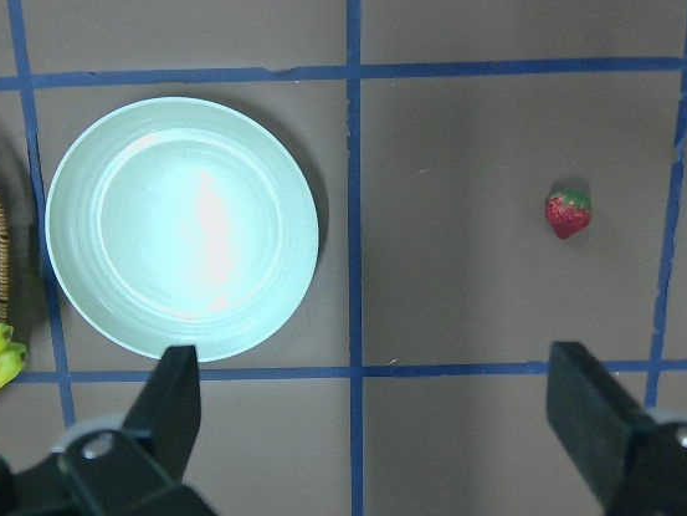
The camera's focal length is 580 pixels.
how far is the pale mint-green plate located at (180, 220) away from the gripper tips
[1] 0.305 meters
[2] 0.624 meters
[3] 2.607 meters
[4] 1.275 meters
1
